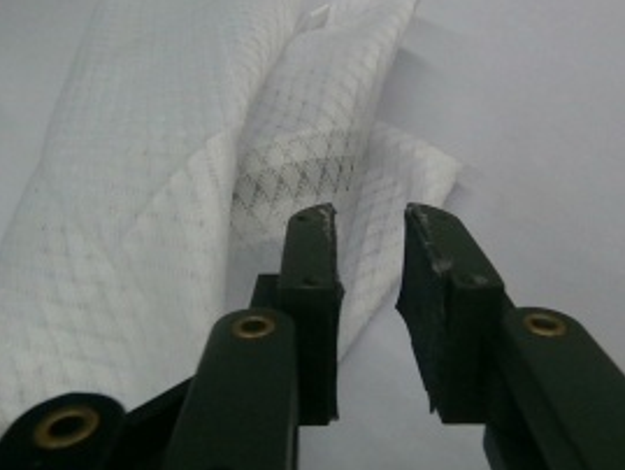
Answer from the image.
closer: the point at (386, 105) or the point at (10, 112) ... the point at (386, 105)
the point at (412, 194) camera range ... 17.9 centimetres
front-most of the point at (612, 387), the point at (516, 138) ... the point at (612, 387)
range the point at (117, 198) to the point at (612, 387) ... 12.8 centimetres
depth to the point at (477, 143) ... 18.9 centimetres
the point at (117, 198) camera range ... 14.5 centimetres
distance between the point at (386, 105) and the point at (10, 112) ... 18.8 centimetres
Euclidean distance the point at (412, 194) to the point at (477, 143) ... 3.5 centimetres
